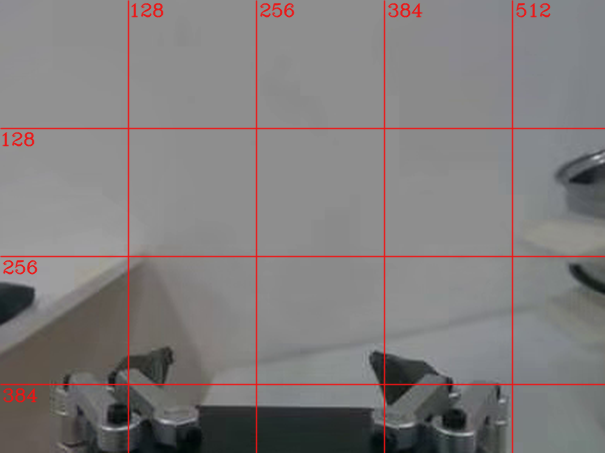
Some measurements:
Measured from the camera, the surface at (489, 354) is 23.8 in away.
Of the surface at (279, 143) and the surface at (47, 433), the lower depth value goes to the surface at (279, 143).
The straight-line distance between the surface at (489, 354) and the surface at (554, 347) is 2.6 in.
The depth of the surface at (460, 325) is 28.2 in.
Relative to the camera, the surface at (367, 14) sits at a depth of 25.8 in.
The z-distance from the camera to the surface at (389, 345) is 27.6 in.
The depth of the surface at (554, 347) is 23.1 in.
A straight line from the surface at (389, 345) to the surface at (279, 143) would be 12.2 in long.
